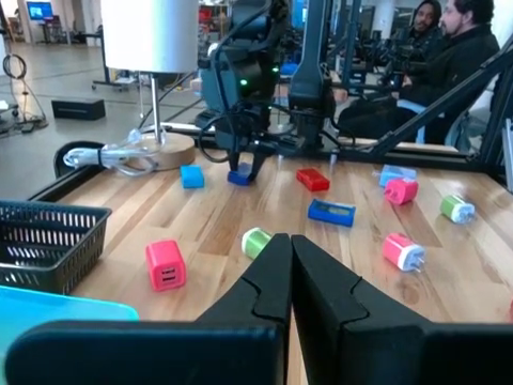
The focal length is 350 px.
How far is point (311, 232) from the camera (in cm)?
46.1
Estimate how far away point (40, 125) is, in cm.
357.5
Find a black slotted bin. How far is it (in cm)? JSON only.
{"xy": [25, 245], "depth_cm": 39.6}
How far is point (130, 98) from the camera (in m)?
4.765
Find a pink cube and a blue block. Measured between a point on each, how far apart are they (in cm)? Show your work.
Pink cube: pixel (165, 262), depth ≈ 33.6 cm
Blue block: pixel (191, 171), depth ≈ 58.5 cm
Difference in the image plane ≈ 10.8 cm
Depth difference = 58.5 - 33.6 = 24.9 cm
Distance = sqrt(difference in the image plane^2 + depth difference^2) = sqrt(10.8^2 + 24.9^2) = 27.1 cm
